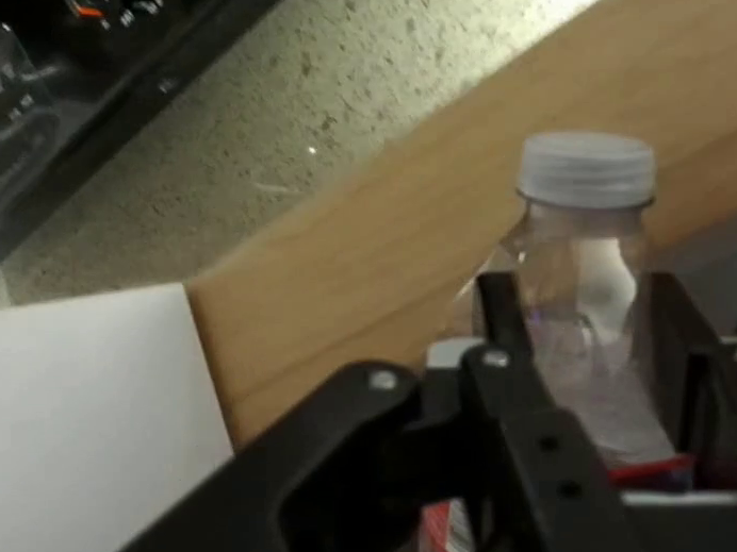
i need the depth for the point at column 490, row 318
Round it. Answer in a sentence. The range from the camera to the point at column 490, row 318 is 15 centimetres.
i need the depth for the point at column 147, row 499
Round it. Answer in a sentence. The range from the camera to the point at column 147, row 499 is 27 centimetres.
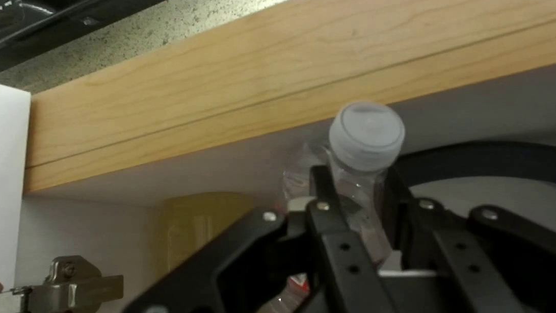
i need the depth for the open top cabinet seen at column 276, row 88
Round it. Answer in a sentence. The range from the camera to the open top cabinet seen at column 276, row 88 is 18 centimetres.
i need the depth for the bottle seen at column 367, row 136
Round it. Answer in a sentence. The range from the camera to the bottle seen at column 367, row 136 is 15 centimetres.
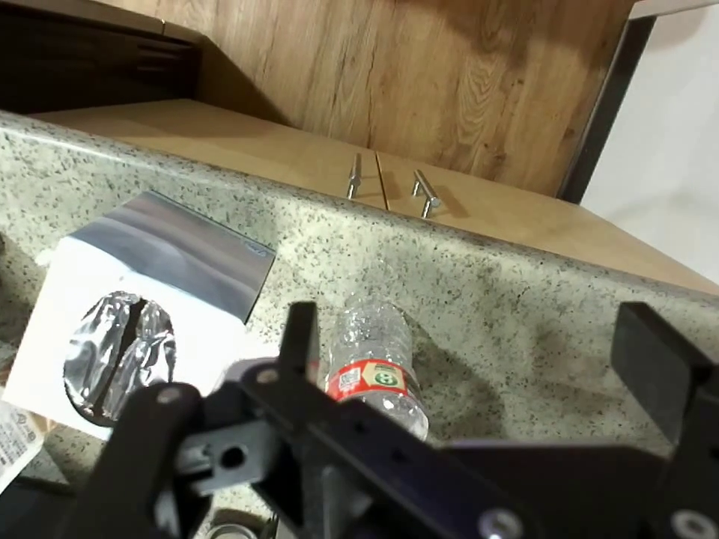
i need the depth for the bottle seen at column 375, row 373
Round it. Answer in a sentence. The range from the camera to the bottle seen at column 375, row 373 is 35 centimetres.
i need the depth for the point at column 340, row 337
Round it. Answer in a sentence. The range from the camera to the point at column 340, row 337 is 44 centimetres.
